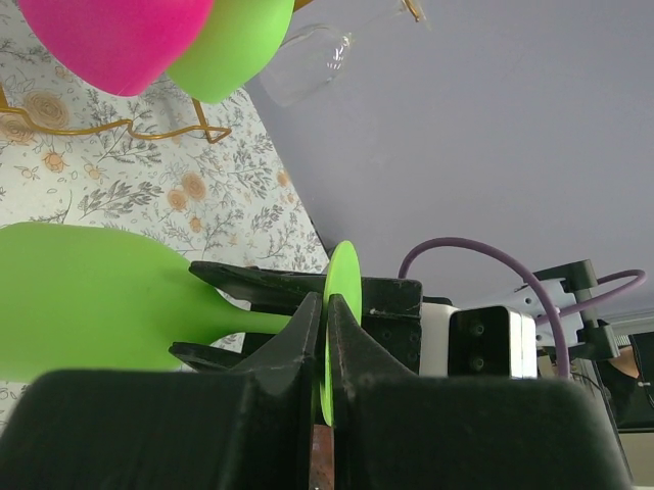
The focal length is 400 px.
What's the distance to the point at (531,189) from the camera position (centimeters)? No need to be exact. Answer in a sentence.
The estimated depth of the point at (531,189) from the camera is 69 cm.

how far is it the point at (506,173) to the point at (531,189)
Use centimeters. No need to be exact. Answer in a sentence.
From the point at (506,173) to the point at (531,189) it is 5 cm.

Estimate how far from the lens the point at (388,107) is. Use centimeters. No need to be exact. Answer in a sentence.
The camera is separated from the point at (388,107) by 71 cm.

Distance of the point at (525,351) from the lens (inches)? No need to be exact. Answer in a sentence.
From where the picture was taken, the point at (525,351) is about 8 in away.

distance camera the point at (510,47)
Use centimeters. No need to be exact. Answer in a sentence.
In camera coordinates, the point at (510,47) has a depth of 61 cm.

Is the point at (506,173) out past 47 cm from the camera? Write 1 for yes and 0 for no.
1

